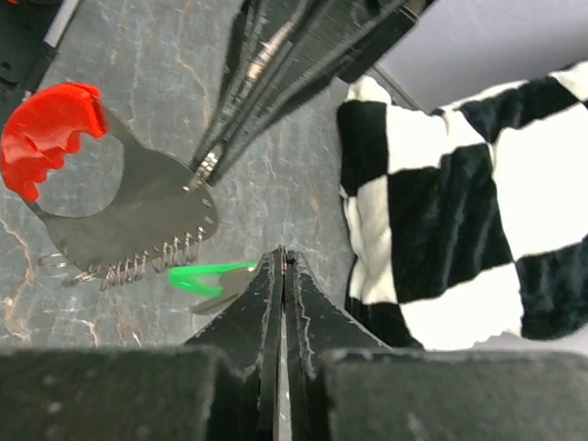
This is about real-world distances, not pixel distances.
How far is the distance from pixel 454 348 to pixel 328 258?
20.1cm

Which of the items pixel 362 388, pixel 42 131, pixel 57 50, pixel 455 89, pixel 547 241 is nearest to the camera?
pixel 362 388

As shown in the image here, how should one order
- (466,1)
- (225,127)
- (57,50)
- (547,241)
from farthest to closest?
(466,1) > (547,241) > (57,50) > (225,127)

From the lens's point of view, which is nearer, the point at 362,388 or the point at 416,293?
the point at 362,388

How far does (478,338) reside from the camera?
0.62 meters

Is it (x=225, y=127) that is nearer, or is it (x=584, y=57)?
(x=225, y=127)

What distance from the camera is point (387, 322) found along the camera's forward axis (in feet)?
1.94

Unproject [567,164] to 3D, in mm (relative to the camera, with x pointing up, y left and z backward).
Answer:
(64, -315, -551)

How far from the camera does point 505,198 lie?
55.5cm

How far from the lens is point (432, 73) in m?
0.85

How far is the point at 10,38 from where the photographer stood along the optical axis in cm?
36.8

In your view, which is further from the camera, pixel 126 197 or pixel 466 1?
pixel 466 1

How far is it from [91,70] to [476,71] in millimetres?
654

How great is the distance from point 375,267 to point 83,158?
358 millimetres

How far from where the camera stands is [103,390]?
0.107ft

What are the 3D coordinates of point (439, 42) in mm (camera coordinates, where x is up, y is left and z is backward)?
(294, -240, -784)

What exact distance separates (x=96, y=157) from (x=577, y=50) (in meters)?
0.73

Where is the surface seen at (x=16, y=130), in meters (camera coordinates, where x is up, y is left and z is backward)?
(0.037, 0.115, -0.195)

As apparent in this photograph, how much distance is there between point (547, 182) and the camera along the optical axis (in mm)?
552

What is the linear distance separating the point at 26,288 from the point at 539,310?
0.56m

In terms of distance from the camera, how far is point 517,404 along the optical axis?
0.03 metres

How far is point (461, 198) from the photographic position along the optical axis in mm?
553

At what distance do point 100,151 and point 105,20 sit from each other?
0.13 meters
